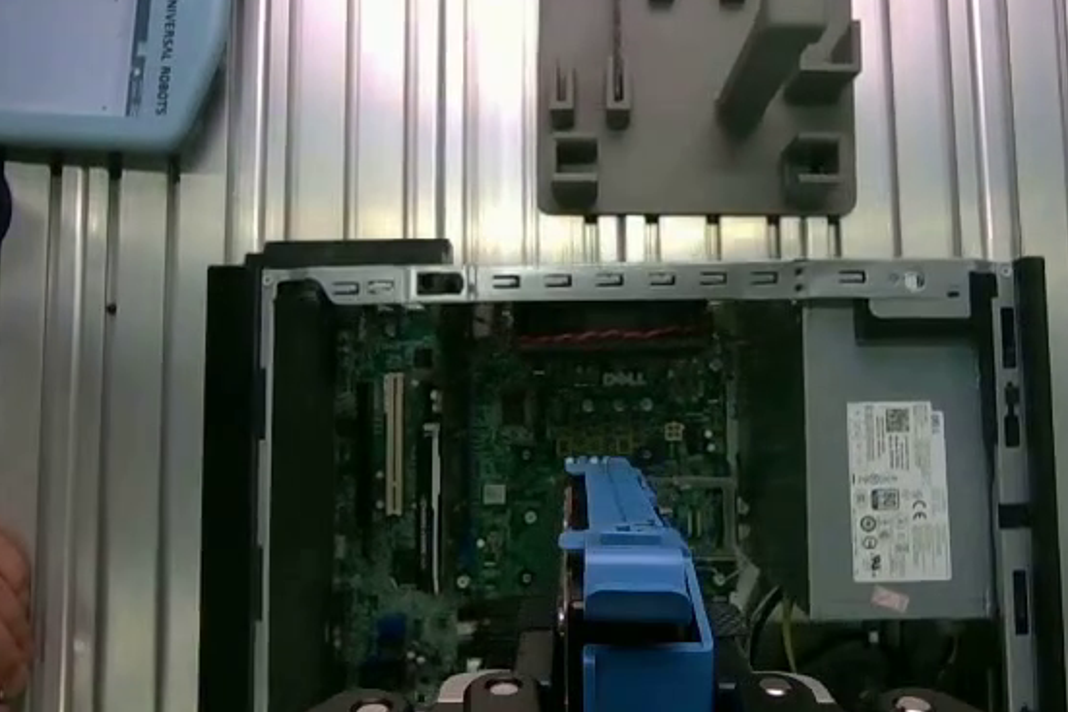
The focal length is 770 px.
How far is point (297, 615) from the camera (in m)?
0.38
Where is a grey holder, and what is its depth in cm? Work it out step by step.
Position in the image: (698, 64)
Edge pixels: (539, 47), (857, 47)
Span in the image = 857 - 539 = 318 px
Physical span: about 20.2 cm
Distance = focal length * physical span / span in the image = 770 * 20.2 / 318 = 48.9 cm
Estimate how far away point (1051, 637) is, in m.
0.32
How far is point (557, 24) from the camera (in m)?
0.51
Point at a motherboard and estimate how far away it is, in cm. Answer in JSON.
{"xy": [448, 456], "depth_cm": 41.8}
